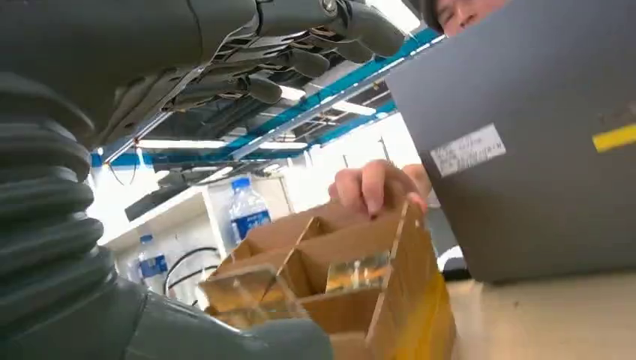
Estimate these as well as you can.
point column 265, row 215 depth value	525 millimeters
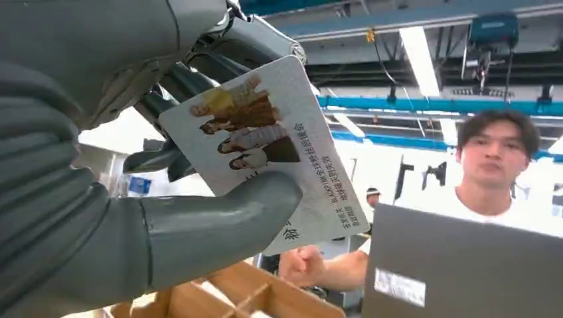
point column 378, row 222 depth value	413 millimeters
